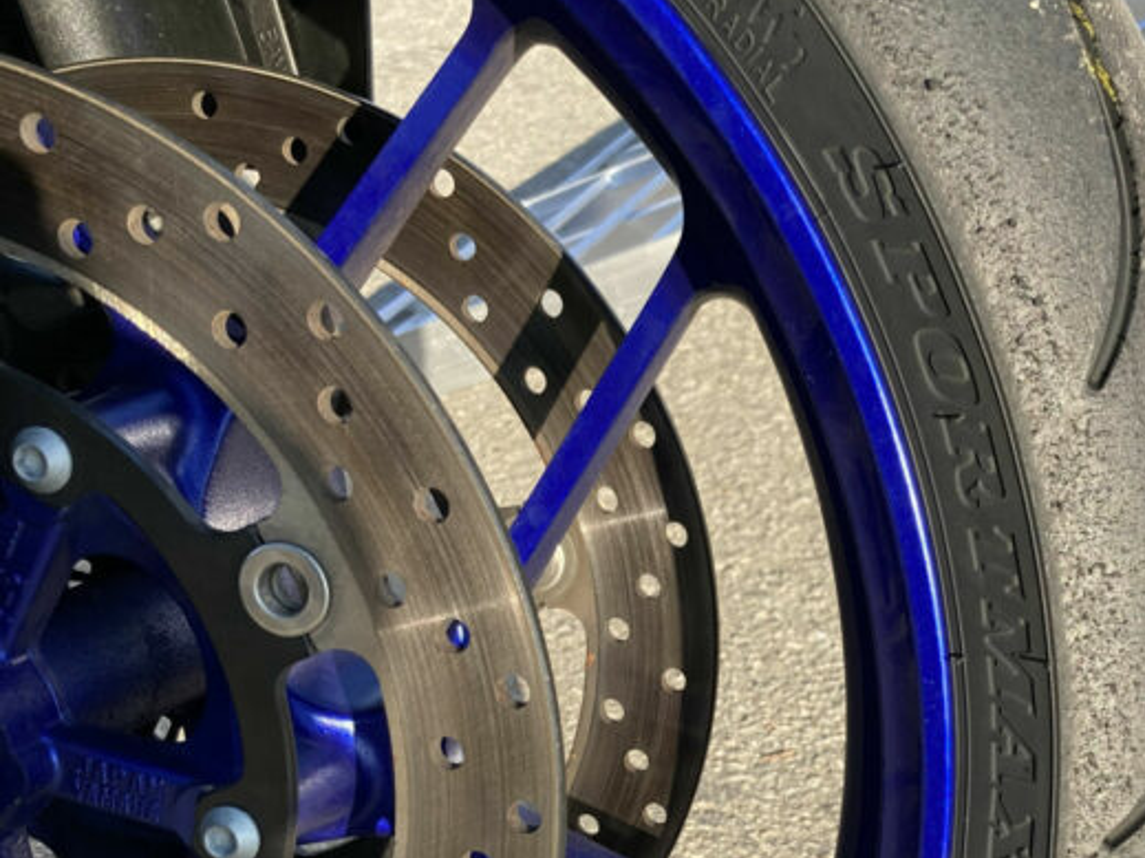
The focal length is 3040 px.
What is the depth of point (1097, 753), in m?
0.737
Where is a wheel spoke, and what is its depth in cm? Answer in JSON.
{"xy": [603, 417], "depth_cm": 78.3}
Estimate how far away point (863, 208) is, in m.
0.715
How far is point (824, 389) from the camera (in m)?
0.731
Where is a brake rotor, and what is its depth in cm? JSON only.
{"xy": [543, 384], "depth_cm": 91.0}
